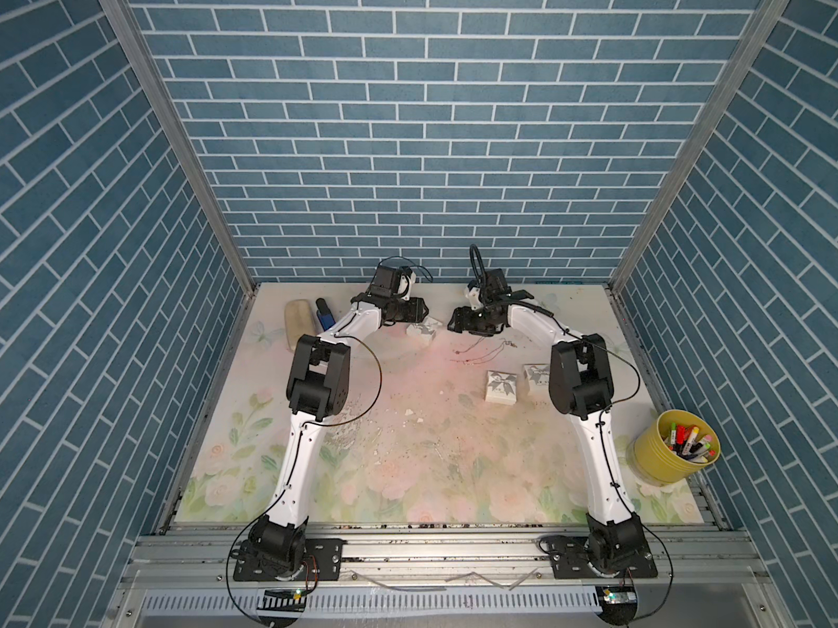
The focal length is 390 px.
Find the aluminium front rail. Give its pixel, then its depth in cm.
(394, 576), 74.5 cm
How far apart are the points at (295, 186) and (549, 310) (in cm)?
81.2
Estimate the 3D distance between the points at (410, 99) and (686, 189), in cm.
71.1
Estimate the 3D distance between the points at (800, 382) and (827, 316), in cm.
12.2
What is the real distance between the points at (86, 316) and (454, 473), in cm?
76.3
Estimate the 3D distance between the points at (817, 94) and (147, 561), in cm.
147.6
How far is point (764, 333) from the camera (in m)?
0.738
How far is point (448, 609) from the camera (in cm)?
70.7
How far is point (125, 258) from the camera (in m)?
0.742
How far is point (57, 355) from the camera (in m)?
0.604
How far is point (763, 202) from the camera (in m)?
0.740
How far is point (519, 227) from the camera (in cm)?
111.6
